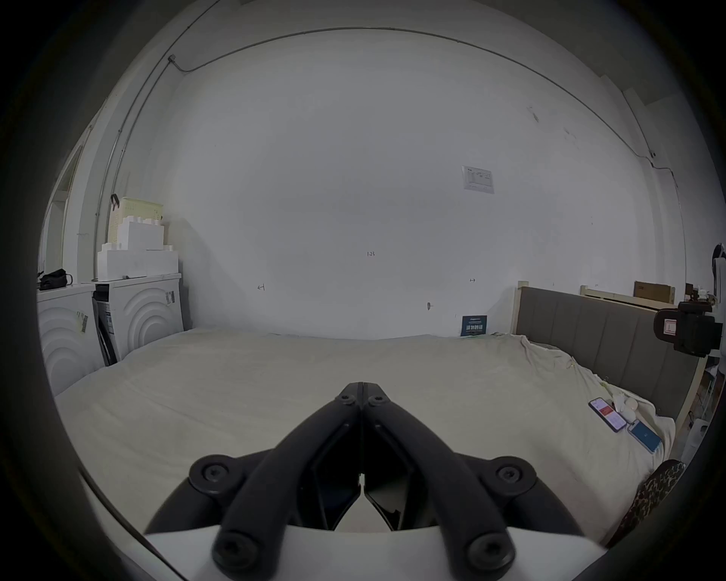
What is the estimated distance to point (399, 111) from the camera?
41.10 inches

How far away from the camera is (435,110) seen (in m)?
1.034

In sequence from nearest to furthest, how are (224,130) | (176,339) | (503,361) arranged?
1. (503,361)
2. (176,339)
3. (224,130)

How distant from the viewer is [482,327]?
1.200 meters

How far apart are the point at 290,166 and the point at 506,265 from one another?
4.804 ft

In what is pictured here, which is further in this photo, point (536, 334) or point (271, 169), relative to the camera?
point (271, 169)

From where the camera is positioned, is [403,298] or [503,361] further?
[403,298]

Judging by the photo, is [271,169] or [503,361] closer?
[503,361]

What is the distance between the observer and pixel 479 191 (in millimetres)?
1105

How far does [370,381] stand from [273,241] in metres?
0.932

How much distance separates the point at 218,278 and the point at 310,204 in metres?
0.758

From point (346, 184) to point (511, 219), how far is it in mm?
1052

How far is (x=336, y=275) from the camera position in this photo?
3.849 feet

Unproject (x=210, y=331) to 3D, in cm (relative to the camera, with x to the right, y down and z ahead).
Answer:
(-87.8, 23.1, 101.7)

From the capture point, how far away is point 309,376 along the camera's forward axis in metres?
0.692

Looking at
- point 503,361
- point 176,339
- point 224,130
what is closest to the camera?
point 503,361

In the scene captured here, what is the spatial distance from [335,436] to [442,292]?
1206 millimetres

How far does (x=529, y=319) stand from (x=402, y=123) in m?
1.393

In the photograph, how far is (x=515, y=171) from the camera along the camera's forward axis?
1074 millimetres

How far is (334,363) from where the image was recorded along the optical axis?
2.667ft

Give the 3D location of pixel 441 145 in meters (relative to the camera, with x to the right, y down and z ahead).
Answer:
(0.481, -0.906, 1.071)

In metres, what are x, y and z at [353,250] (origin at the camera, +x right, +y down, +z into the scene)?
(-0.057, -0.223, 1.157)

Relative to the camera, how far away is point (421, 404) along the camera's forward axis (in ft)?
1.785
